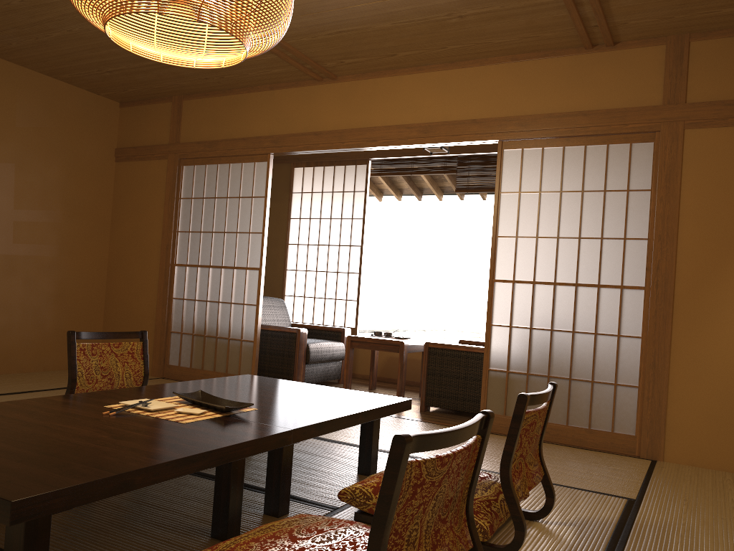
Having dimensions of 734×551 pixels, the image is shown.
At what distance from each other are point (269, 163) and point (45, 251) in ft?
6.84

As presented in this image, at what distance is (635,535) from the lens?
7.86 ft

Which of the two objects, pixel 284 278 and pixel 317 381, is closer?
pixel 317 381

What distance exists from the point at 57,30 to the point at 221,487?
370cm

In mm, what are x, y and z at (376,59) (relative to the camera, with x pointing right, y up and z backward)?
(68, 1606, -4474)

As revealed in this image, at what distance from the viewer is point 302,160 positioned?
7.01m

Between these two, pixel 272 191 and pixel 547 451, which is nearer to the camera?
pixel 547 451

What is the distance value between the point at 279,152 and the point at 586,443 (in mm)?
3129

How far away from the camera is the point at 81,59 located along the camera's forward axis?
4903mm

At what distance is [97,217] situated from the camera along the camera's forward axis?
5864 mm

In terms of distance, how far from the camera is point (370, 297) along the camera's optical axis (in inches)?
530

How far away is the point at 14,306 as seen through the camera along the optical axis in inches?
205

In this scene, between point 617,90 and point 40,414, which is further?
point 617,90

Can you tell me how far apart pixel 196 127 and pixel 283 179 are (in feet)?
5.62

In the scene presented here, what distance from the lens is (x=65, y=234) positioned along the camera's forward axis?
5.58 metres

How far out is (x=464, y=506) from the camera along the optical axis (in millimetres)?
1679

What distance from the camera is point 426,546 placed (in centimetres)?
145

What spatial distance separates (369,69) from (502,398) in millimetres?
3636

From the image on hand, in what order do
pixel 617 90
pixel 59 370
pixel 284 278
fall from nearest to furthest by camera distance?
pixel 617 90, pixel 59 370, pixel 284 278

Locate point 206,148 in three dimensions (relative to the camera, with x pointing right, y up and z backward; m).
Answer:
(-1.38, 1.20, -5.45)

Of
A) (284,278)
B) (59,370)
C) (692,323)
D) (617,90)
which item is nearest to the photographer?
(692,323)

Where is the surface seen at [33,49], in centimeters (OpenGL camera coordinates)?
(-250, 178, -476)

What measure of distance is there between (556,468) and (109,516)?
2.22 meters
